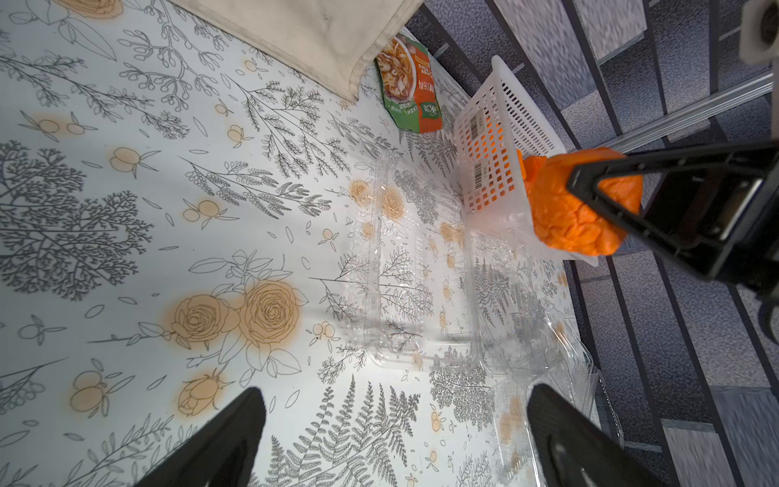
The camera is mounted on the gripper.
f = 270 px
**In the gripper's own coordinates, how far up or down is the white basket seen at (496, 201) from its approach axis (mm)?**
down: 28

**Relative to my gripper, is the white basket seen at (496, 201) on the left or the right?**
right

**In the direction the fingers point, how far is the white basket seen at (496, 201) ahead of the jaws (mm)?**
273

